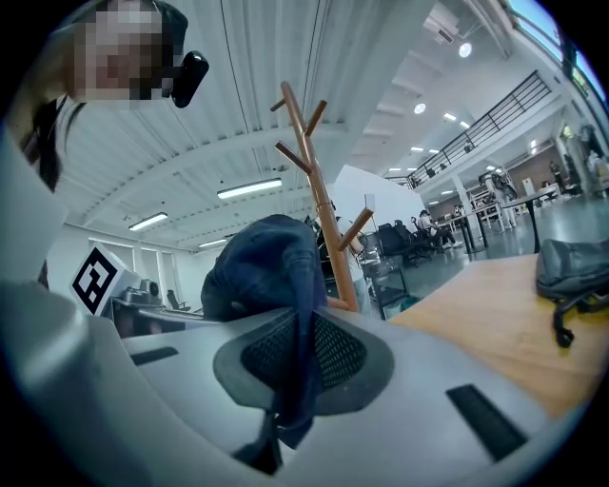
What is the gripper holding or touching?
Dark blue fabric
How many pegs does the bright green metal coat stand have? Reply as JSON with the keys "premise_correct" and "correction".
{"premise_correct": false, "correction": "The coat stand with pegs is brown and looks wooden, not bright green metal."}
Estimate how far from the lens the rack seen at column 320, row 200 is. Use centimetres.
28
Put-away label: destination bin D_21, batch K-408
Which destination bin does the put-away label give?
The label gives destination bin D_21.
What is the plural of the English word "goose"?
Geese
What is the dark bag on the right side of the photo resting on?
A light wooden tabletop
